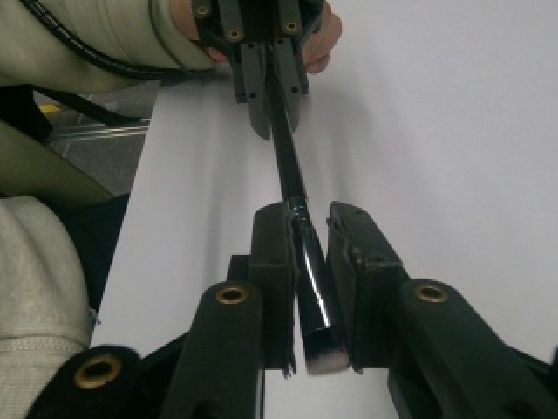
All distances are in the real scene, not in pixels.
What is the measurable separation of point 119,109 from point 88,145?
0.609 feet

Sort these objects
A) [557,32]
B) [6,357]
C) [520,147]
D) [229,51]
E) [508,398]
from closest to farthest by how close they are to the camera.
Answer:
1. [508,398]
2. [229,51]
3. [6,357]
4. [520,147]
5. [557,32]

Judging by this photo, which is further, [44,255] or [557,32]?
[557,32]

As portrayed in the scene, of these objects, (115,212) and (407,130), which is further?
(115,212)

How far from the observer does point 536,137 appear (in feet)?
0.860

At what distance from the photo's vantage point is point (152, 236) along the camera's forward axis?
24.2 cm

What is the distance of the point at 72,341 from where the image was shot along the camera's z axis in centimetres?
24.1

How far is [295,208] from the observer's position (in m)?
0.109

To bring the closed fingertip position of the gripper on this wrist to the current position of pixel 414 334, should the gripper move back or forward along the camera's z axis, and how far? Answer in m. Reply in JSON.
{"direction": "back", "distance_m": 0.048}

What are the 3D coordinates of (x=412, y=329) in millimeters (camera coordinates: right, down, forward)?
(23, 21, 65)

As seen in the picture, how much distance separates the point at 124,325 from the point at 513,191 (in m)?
0.245

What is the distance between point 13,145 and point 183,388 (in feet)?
1.333

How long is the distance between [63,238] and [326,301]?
31.5 centimetres

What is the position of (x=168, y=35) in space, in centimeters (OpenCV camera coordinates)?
(-8.0, -12.6, 27.3)

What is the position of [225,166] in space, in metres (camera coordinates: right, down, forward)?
(-0.038, -0.031, 0.273)

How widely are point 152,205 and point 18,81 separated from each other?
0.631 feet

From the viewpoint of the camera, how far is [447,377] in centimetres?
5.4

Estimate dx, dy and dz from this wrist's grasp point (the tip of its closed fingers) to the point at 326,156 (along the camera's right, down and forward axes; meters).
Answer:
(0.026, -0.044, 0.157)

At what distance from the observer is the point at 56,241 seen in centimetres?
31.6

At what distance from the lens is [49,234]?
1.052 feet

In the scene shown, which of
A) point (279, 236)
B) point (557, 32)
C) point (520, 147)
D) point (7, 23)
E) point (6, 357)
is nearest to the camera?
point (279, 236)

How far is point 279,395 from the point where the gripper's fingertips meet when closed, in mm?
104

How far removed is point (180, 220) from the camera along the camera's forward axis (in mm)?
248

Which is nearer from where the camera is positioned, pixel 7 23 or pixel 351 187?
pixel 351 187

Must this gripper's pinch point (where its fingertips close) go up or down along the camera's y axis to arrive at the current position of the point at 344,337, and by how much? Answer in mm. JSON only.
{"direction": "down", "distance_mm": 20}

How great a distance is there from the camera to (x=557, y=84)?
0.293 metres

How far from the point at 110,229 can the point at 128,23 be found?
0.631ft
